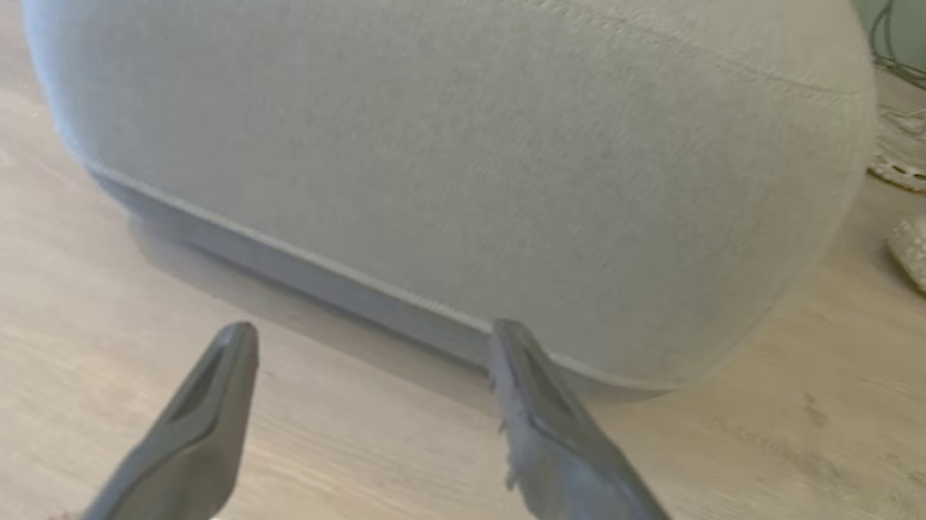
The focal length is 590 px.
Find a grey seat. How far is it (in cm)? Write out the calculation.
Location: (444, 118)
Opposite edges: (24, 17), (861, 175)
Size in pixels = sqrt((861 - 24)^2 + (175 - 17)^2) = 852 px
True size: about 55.5 cm
Depth = focal length * true size / size in pixels = 590 * 55.5 / 852 = 38.4 cm
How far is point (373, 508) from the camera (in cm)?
46.3
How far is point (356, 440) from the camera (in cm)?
50.0
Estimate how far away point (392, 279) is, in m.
0.449
